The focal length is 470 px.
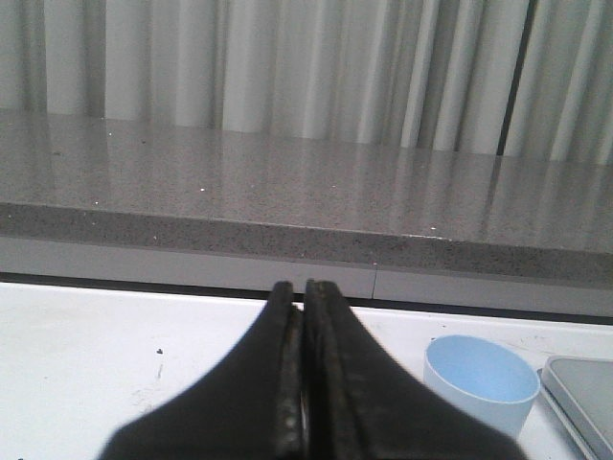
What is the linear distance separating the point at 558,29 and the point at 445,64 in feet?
0.85

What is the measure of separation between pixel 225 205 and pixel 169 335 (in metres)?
0.17

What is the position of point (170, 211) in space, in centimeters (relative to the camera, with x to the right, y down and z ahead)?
(-15.5, 0.3, 53.4)

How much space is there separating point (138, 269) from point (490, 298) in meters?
0.42

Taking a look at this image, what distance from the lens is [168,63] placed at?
42.30 inches

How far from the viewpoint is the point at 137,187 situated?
61.1cm

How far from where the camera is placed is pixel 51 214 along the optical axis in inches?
20.44

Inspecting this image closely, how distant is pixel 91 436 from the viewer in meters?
0.34

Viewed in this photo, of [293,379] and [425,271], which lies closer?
[293,379]

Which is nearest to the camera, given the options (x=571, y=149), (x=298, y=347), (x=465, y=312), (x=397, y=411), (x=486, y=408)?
(x=397, y=411)

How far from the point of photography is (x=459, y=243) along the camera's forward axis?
0.53m

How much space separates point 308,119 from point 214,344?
0.74 m

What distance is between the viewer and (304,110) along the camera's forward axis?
3.642 feet

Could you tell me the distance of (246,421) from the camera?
0.06m

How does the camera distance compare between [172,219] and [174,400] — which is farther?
[172,219]

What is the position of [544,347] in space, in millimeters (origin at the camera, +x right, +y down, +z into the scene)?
(256, 150, 512)

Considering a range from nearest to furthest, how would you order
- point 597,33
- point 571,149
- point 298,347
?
1. point 298,347
2. point 597,33
3. point 571,149

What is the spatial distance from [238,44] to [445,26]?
1.553 ft

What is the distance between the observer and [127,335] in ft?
1.51

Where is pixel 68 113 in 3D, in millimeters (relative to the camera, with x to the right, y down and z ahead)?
(-555, -221, 1102)

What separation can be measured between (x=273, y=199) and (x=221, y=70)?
591 millimetres

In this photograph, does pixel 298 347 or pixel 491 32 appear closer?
pixel 298 347

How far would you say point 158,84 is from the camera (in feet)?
3.60
